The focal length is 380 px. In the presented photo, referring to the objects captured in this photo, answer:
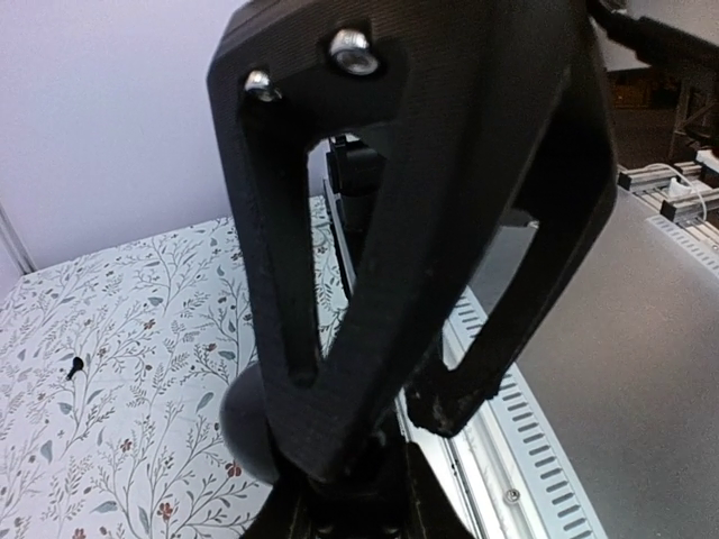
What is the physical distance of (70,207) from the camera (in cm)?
63.7

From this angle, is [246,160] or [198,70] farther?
[198,70]

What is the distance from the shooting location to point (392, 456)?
78 mm

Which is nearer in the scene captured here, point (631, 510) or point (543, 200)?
point (543, 200)

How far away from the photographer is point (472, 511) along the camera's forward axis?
22.0cm

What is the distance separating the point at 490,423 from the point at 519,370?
2.51 inches

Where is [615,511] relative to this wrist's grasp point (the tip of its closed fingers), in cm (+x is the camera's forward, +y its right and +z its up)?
(9.7, 18.4, -12.5)

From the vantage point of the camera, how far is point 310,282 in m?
0.067

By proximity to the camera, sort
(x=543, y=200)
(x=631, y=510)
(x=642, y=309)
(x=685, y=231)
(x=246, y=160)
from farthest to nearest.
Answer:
1. (x=685, y=231)
2. (x=642, y=309)
3. (x=631, y=510)
4. (x=543, y=200)
5. (x=246, y=160)

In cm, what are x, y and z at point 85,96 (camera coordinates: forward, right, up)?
(53.1, -49.2, 30.6)

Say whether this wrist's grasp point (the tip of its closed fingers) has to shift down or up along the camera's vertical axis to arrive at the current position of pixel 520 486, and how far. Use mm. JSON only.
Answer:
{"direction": "down", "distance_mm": 108}

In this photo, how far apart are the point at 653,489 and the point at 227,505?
32.7 cm

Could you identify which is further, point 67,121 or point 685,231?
point 67,121

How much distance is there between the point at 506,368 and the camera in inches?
3.27

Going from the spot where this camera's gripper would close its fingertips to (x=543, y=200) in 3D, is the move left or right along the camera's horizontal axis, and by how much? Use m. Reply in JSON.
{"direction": "right", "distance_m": 0.045}

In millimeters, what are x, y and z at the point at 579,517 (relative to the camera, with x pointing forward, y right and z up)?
(196, 156, -177)

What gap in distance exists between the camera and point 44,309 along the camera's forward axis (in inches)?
19.98

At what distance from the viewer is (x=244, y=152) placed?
0.061 metres

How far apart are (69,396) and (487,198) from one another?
49.5cm

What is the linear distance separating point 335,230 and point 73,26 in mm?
605

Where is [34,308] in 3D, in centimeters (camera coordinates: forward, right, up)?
(51.5, -57.6, -7.8)

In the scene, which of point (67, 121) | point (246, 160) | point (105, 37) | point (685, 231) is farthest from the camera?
point (67, 121)

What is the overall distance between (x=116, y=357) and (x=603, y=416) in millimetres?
517

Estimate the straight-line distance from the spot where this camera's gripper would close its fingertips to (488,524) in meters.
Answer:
0.193

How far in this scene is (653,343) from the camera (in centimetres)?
29.9

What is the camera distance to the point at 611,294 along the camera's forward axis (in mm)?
362

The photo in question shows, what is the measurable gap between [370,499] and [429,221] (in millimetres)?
57
